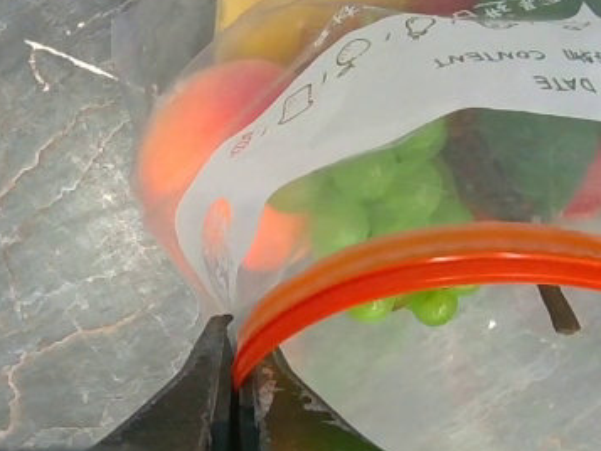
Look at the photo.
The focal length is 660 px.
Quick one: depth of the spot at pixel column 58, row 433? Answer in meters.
0.360 meters
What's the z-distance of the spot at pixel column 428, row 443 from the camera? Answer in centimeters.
38.8 centimeters
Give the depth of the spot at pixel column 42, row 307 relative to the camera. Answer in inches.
13.4 inches
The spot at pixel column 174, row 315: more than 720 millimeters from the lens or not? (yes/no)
No
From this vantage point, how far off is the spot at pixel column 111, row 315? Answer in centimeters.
34.6 centimeters
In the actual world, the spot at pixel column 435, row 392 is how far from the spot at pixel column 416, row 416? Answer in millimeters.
18 millimeters
